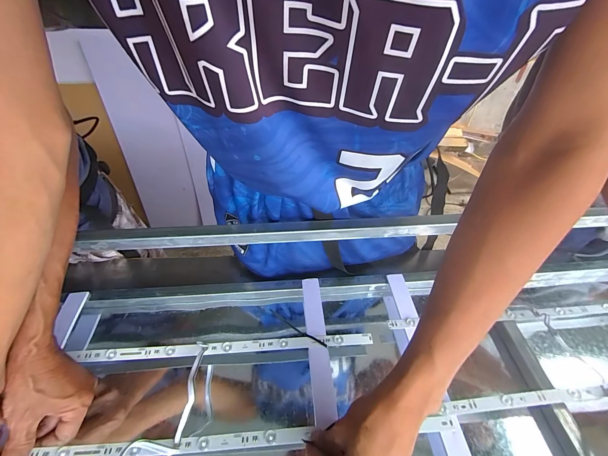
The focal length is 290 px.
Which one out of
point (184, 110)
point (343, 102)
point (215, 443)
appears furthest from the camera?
point (215, 443)

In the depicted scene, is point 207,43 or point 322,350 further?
point 322,350

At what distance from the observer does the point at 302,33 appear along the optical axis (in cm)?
16.1

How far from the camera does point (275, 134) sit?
0.209m

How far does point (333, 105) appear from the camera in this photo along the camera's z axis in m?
0.195

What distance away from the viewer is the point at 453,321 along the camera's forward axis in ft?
0.783

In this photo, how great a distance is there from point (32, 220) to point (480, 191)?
37.0 centimetres

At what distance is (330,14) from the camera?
0.149 metres

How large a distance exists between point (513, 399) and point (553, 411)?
6.2 centimetres

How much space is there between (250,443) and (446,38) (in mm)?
406

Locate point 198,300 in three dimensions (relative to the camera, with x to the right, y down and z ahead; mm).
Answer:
(-172, 120, 468)

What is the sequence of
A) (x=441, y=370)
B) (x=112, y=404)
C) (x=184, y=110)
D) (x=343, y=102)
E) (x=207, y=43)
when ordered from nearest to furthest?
1. (x=207, y=43)
2. (x=343, y=102)
3. (x=184, y=110)
4. (x=441, y=370)
5. (x=112, y=404)

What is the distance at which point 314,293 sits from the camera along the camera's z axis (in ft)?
1.483

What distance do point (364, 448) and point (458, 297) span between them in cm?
15.5

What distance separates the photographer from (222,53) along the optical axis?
0.530ft

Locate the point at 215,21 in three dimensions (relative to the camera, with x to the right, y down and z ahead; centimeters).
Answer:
(-4.7, -11.0, 15.1)

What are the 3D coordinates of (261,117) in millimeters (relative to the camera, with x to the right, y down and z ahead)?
(-29, -75, 193)

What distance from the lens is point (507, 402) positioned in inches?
13.18

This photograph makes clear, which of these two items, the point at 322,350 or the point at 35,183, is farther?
the point at 322,350

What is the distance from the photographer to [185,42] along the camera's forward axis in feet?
0.513

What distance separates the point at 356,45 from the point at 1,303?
1.099 ft

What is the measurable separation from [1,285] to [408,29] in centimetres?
34.4

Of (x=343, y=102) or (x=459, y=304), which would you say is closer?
(x=343, y=102)
